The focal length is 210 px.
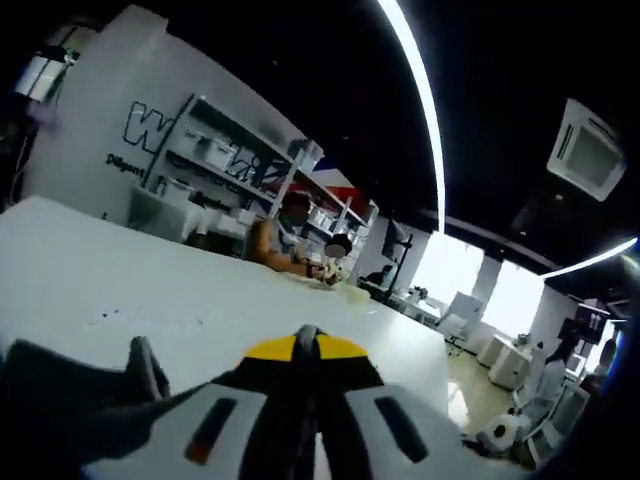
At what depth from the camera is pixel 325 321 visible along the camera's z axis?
2.615 feet

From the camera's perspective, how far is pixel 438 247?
5130mm

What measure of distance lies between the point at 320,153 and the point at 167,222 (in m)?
2.49

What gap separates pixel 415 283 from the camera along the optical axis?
5.24 meters

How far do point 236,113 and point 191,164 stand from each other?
91.0 centimetres

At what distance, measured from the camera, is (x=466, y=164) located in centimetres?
239.7

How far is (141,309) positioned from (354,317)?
3.080 ft

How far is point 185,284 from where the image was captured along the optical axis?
0.54 meters

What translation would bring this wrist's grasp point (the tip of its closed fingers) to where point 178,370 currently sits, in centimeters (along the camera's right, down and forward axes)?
(-21.6, 16.3, 11.6)

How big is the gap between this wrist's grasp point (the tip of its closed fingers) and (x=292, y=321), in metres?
0.59

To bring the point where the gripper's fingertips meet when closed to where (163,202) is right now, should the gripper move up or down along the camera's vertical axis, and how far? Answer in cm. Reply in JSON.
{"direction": "up", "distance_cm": 24.4}

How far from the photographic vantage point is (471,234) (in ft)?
14.85

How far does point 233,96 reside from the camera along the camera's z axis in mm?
2159

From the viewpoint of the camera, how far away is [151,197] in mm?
862

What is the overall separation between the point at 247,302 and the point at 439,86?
249.5 cm

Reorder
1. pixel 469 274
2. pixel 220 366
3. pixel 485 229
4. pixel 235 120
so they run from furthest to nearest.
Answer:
pixel 469 274, pixel 485 229, pixel 235 120, pixel 220 366

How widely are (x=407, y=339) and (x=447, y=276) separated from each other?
497.9 centimetres

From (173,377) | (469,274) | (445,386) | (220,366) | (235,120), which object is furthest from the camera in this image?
(469,274)

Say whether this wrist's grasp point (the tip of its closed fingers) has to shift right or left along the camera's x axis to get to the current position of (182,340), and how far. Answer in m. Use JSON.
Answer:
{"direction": "left", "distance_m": 0.251}

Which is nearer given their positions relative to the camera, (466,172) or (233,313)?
(233,313)

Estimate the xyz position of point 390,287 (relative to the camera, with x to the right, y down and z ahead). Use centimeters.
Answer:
(78.6, 48.5, 199.0)

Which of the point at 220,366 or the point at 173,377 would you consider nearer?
the point at 173,377

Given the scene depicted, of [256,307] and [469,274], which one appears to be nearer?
[256,307]

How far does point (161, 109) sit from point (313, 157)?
217.5 centimetres

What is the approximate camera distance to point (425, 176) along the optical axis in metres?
3.33

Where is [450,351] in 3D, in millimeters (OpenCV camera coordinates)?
(3178, 2581, 3561)

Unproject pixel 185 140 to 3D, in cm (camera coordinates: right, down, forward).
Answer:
(-119.2, -92.8, 154.5)
